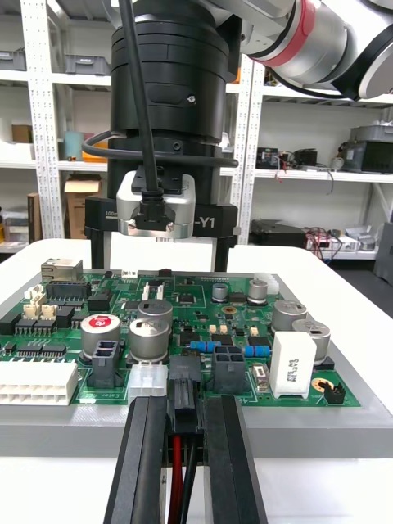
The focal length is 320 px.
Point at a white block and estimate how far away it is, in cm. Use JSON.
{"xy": [293, 361], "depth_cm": 13.9}
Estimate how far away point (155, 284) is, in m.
0.251
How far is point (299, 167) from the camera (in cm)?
282.9
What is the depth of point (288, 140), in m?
3.037
